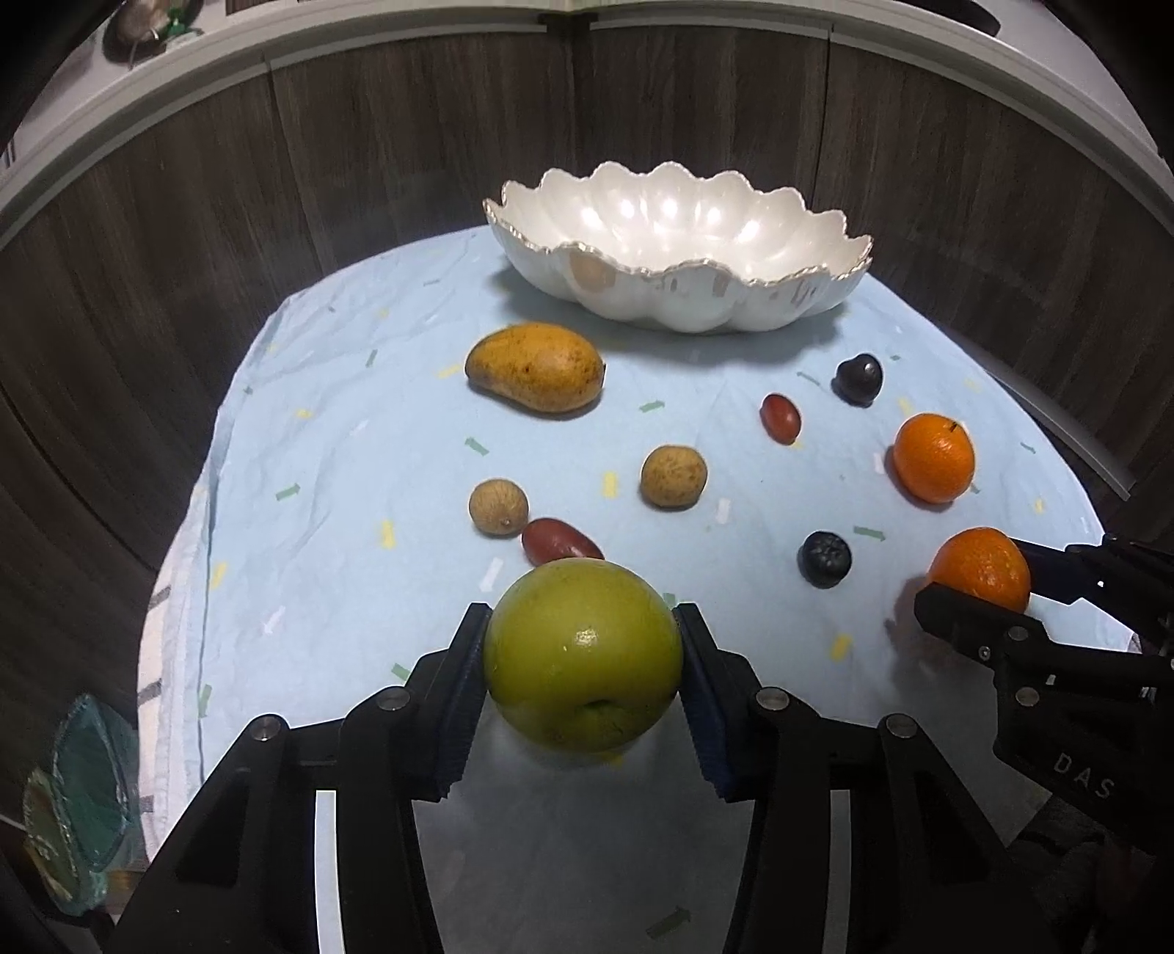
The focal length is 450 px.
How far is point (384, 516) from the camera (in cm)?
18.2
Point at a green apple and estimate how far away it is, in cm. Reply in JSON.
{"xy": [580, 641], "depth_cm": 8.5}
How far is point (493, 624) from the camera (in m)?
0.10
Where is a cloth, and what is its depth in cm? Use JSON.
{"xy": [328, 555], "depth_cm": 17.0}
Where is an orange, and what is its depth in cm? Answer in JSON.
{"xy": [931, 448], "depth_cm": 15.8}
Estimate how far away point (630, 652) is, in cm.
8.6
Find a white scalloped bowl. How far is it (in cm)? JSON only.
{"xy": [666, 246], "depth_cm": 35.2}
